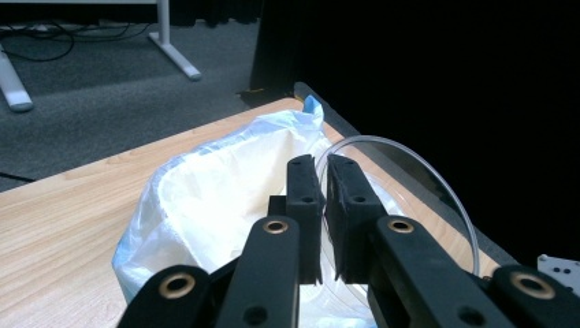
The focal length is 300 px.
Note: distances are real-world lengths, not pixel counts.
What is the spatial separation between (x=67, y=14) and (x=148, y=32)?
39.0 centimetres

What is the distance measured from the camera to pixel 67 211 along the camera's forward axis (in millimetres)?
314

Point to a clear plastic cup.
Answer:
[411,185]

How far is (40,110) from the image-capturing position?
117.0cm

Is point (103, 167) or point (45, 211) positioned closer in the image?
point (45, 211)

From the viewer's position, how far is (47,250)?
0.28 meters

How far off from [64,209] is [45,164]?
93.1 centimetres

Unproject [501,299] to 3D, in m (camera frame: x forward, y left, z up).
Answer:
(0.056, -0.040, -0.026)

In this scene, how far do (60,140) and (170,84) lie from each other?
0.57 m

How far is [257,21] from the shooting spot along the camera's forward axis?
7.620 feet

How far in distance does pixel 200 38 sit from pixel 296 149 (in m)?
1.88

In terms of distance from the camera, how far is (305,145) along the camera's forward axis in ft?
0.92

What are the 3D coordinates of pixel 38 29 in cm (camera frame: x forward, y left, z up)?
(149.7, 127.6, 68.6)

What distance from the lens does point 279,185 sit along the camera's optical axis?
1.010 feet

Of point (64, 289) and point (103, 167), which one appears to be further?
point (103, 167)

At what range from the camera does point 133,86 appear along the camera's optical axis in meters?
1.41

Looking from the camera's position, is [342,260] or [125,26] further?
[125,26]

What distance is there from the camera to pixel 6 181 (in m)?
0.94
